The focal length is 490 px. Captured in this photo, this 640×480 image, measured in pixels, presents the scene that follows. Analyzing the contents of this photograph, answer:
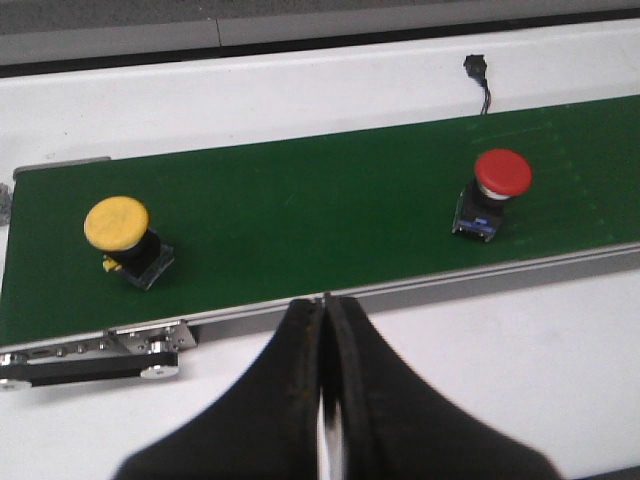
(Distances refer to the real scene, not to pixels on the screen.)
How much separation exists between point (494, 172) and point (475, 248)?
0.069m

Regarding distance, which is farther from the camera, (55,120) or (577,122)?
(55,120)

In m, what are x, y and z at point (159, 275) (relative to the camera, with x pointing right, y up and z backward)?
(-0.119, -0.042, -0.362)

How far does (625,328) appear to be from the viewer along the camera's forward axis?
1.402 feet

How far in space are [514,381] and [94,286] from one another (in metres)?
0.336

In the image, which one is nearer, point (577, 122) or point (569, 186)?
point (569, 186)

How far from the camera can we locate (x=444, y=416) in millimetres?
70

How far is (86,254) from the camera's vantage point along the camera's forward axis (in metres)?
0.370

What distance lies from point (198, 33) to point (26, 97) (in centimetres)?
19.6

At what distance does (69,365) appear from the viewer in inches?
13.36

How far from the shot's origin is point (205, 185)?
40.4 cm

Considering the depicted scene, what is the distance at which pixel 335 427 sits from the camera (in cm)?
10.3

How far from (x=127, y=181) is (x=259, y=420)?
1.217ft

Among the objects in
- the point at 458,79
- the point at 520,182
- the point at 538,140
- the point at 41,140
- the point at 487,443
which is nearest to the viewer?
the point at 487,443

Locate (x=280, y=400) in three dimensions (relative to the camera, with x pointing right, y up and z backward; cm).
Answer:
(-0.6, -2.7, -7.4)

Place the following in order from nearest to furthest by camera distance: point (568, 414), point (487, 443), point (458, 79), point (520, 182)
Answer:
1. point (487, 443)
2. point (520, 182)
3. point (568, 414)
4. point (458, 79)

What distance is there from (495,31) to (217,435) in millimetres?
645

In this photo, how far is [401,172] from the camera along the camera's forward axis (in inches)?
16.40

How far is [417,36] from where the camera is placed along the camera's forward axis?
23.55 inches

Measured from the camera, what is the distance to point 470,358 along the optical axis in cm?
41.1

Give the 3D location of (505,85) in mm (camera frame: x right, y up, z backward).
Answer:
(210, 151, -562)

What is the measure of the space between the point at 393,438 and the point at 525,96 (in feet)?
1.847

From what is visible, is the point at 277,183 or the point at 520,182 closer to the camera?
the point at 520,182
